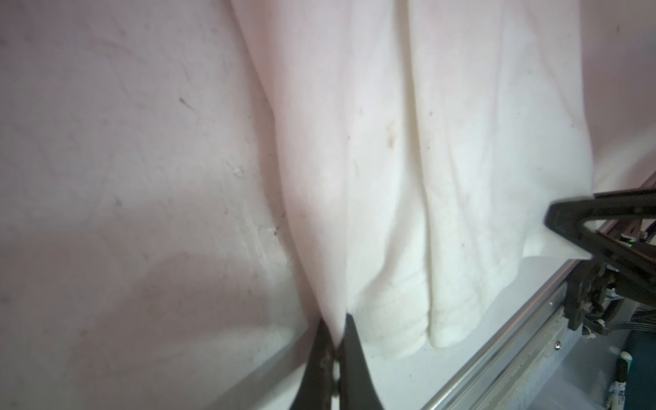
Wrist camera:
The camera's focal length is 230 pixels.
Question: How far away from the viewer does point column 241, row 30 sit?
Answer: Approximately 6.0 cm.

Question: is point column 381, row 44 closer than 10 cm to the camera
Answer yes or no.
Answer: Yes.

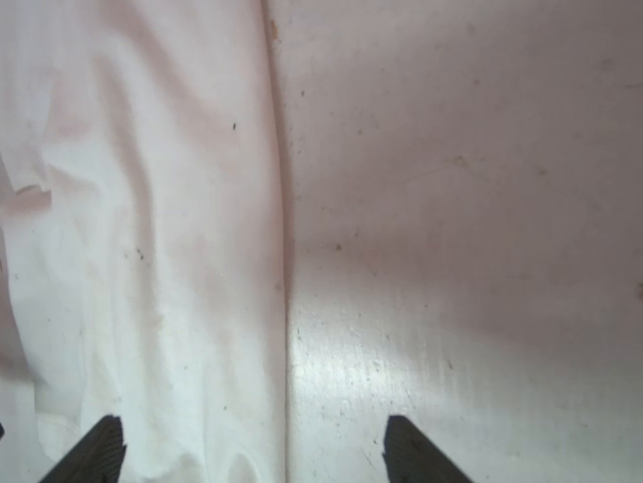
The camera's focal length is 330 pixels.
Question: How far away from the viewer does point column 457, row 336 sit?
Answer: Approximately 13.6 cm.

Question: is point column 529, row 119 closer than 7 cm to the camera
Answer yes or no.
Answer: No.

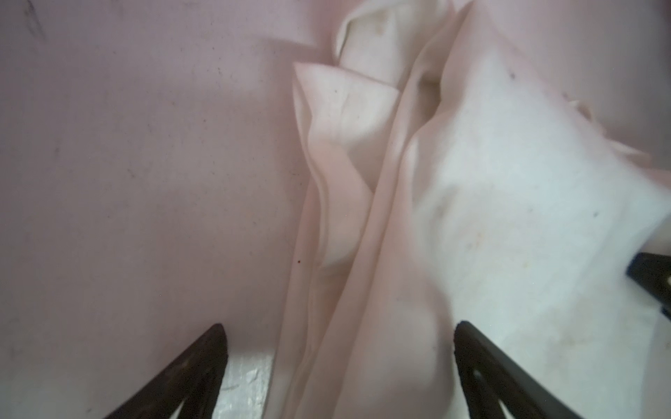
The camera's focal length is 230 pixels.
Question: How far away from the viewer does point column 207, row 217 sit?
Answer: Approximately 9.7 cm.

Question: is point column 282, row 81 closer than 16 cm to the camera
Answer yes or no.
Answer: Yes.

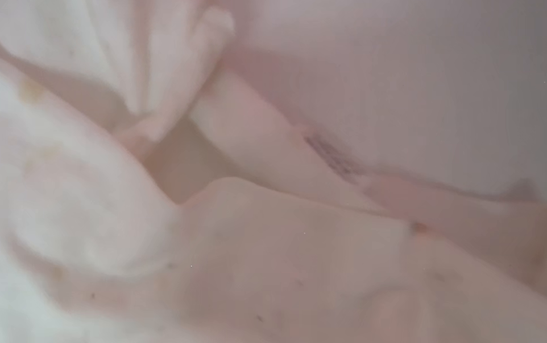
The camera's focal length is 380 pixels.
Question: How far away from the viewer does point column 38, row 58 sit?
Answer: Approximately 11.5 cm.

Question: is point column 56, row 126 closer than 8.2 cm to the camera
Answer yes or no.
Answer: No.

